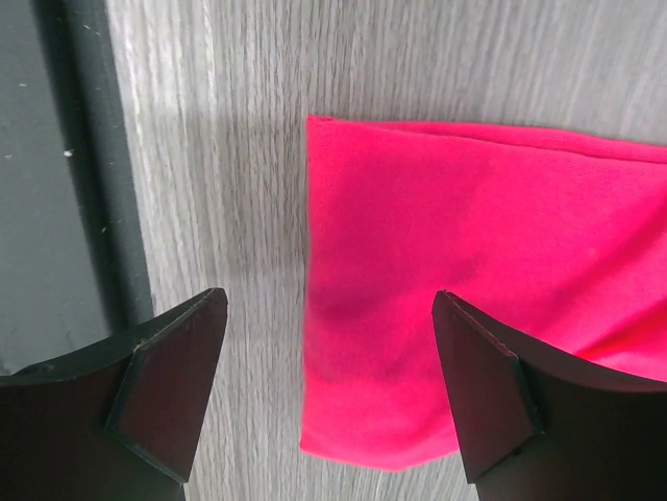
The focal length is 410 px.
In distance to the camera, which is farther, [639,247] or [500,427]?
[639,247]

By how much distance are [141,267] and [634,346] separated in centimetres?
20.9

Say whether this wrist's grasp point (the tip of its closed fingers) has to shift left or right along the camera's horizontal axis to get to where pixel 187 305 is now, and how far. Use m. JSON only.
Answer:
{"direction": "left", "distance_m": 0.042}

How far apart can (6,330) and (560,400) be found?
20.3 cm

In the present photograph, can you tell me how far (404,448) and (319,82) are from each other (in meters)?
0.153

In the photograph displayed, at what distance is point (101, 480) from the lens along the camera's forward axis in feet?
0.249

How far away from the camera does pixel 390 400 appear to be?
176mm

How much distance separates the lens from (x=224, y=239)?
0.163 metres

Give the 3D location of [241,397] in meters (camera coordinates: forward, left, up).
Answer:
(0.204, 0.047, -0.074)

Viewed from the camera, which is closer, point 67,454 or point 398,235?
point 67,454

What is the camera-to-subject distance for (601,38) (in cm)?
14.1

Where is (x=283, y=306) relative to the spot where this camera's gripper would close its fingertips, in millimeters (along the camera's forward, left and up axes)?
(31, 20, -7)

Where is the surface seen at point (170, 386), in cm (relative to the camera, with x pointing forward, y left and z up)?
(10.1, 4.1, -3.4)

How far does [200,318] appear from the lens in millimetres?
123

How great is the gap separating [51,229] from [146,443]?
104 millimetres

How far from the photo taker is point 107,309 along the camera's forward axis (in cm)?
17.1

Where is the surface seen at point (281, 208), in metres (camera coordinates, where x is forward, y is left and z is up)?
(0.159, 0.021, 0.016)

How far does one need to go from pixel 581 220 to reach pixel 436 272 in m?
0.060

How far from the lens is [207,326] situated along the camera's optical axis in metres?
0.130

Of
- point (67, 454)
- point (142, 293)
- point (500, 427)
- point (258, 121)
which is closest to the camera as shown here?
point (67, 454)

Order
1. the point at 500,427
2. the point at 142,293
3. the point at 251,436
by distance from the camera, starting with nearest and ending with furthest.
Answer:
the point at 500,427, the point at 142,293, the point at 251,436

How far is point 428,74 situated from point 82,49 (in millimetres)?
113

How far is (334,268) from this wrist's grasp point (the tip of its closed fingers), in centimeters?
1.6

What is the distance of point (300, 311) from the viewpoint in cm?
18.3

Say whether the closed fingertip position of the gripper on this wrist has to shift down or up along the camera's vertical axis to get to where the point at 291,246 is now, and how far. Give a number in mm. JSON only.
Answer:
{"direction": "up", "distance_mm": 19}

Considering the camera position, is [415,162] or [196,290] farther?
[196,290]

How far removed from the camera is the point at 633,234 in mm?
162
